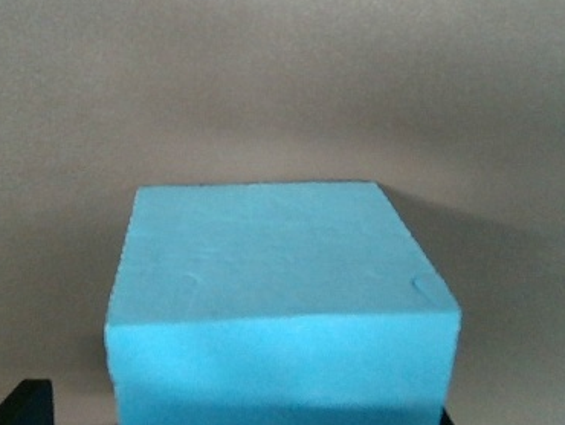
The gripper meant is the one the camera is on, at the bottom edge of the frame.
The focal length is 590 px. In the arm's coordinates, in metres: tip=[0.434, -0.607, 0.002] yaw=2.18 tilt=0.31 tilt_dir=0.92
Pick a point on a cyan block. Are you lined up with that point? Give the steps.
Cyan block: at (277, 355)
Going straight down, the gripper lands at: (227, 389)
Gap right in the image ~ 0.008 m
Gap up in the image ~ 0.054 m
Image right, in the arm's axes = (cos(yaw), sin(yaw)) = (cos(2.18), sin(2.18)) = (-0.572, 0.820)
Image up, in the arm's axes = (-sin(yaw), cos(yaw)) = (-0.820, -0.572)
Move = gap right * image right + gap up * image up = 0.008 * (-0.572, 0.820) + 0.054 * (-0.820, -0.572) = (-0.049, -0.024) m
Goal = tip + move = (0.434, -0.607) + (-0.049, -0.024) = (0.385, -0.631) m
Distance to move = sqrt((-0.049)**2 + (-0.024)**2) = 0.055 m
Lined up (within 0.02 m)? 0.055 >= 0.02, so no
